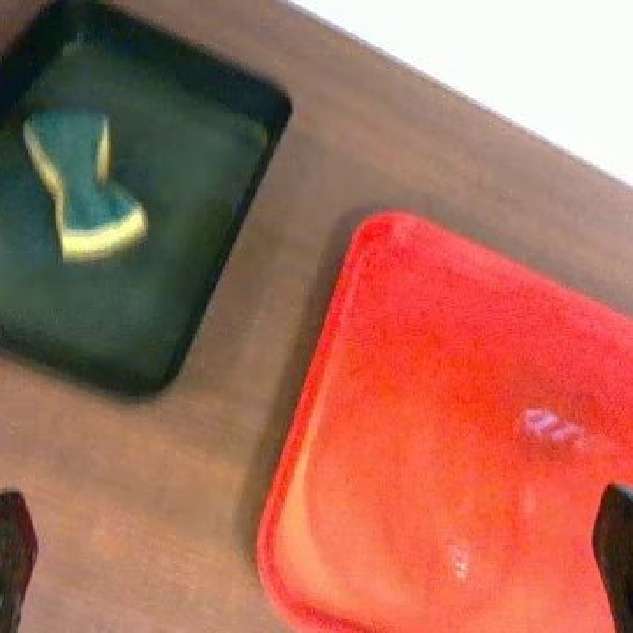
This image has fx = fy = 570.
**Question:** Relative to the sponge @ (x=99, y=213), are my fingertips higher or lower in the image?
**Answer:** lower

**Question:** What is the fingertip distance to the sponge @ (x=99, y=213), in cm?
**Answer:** 31.2

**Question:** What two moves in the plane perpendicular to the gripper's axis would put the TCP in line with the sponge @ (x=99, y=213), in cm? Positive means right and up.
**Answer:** (-13.8, -2.6)

